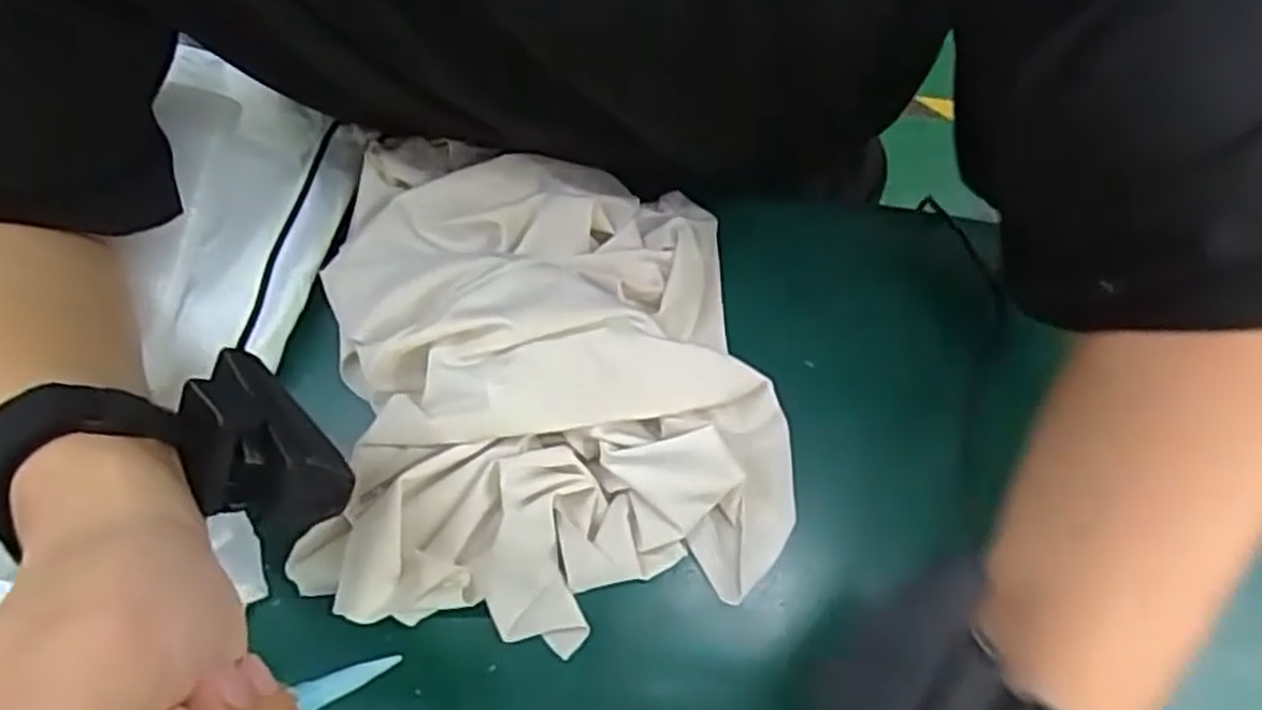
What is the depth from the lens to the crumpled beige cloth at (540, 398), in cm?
37.2
